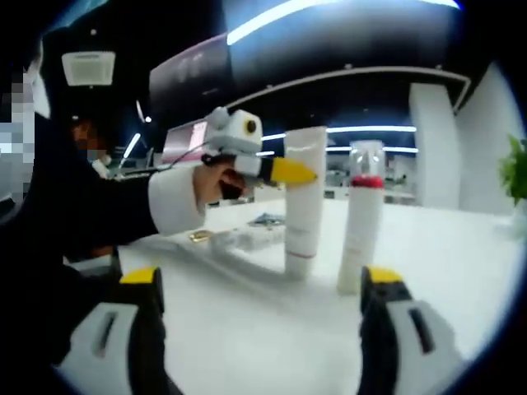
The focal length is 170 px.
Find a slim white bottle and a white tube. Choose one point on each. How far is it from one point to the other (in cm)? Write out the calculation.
Slim white bottle: pixel (366, 156), depth ≈ 15.2 cm
White tube: pixel (305, 144), depth ≈ 18.3 cm
Offset across the image ≈ 6.3 cm
Depth offset = 18.3 − 15.2 = 3.1 cm
Straight-line distance = √(offset across the image² + depth offset²) = √(6.3² + 3.1²) = 7.0 cm
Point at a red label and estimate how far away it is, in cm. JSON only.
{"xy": [366, 181], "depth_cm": 14.8}
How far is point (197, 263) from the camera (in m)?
0.235
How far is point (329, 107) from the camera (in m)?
3.475
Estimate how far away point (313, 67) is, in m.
2.145
